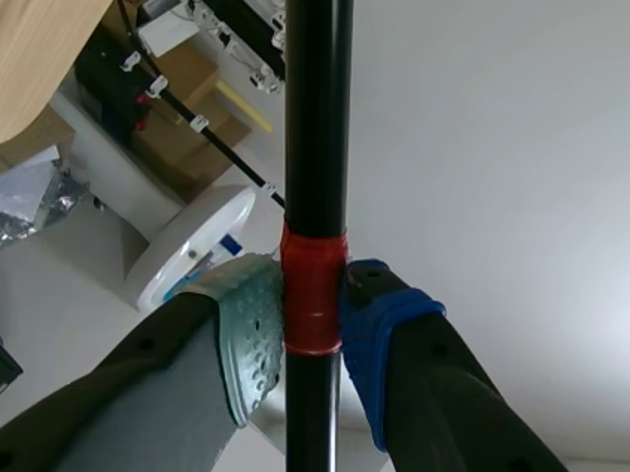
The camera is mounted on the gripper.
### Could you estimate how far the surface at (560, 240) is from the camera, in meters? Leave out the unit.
1.625

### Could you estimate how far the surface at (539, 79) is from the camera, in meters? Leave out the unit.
1.324

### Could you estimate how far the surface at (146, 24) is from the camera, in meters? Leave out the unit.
1.868

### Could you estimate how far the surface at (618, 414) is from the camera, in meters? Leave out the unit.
2.014

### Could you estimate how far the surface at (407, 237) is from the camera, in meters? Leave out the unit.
2.180

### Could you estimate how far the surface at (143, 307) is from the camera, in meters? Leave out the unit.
2.298

